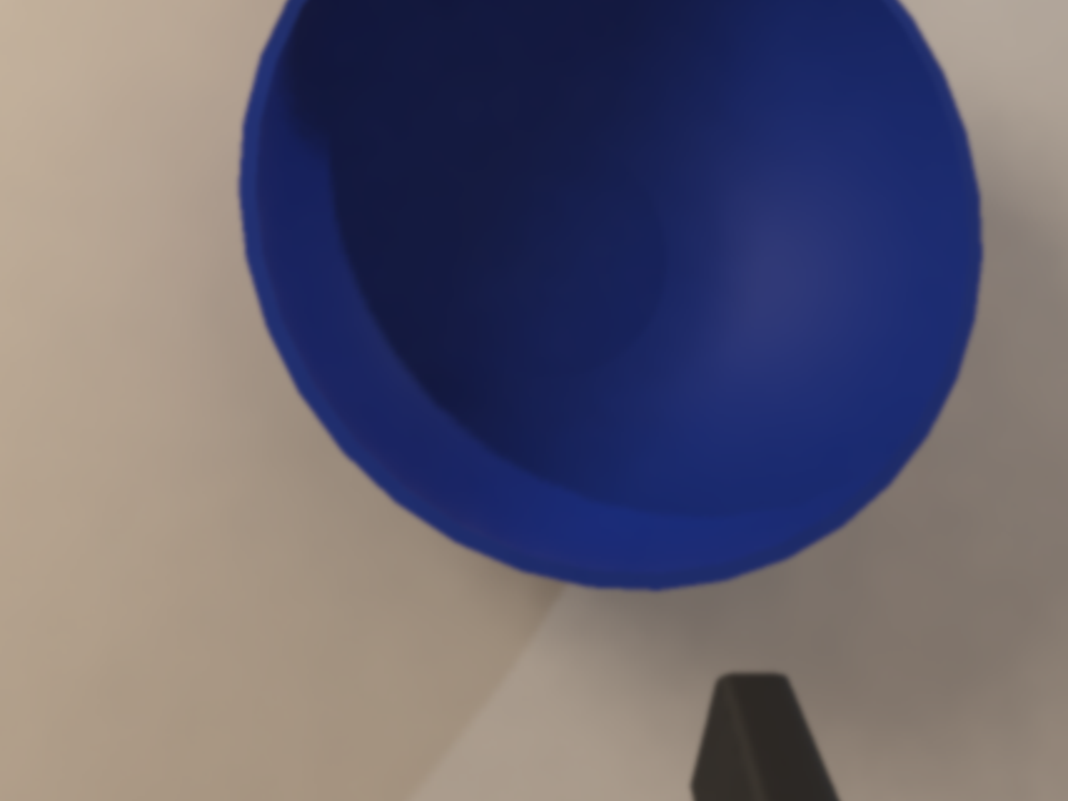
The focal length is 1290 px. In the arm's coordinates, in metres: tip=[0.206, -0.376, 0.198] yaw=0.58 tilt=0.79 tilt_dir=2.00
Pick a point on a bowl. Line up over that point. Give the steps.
Bowl: pixel (610, 213)
Spot straight below the gripper: (203, 636)
Gap right in the picture ≈ 0.087 m
Gap up in the picture ≈ 0.093 m
Picture right, in the arm's axes = (cos(yaw), sin(yaw)) = (cos(0.58), sin(0.58)) = (0.836, 0.548)
Picture up, in the arm's axes = (-sin(yaw), cos(yaw)) = (-0.548, 0.836)
Move = gap right · picture right + gap up · picture up = 0.087 · (0.836, 0.548) + 0.093 · (-0.548, 0.836) = (0.022, 0.125) m
New position = tip + move = (0.206, -0.376) + (0.022, 0.125) = (0.228, -0.251) m
Distance to move = √(0.022² + 0.125²) = 0.127 m
Lined up already (within 0.02 m)? 0.127 ≥ 0.02, so no
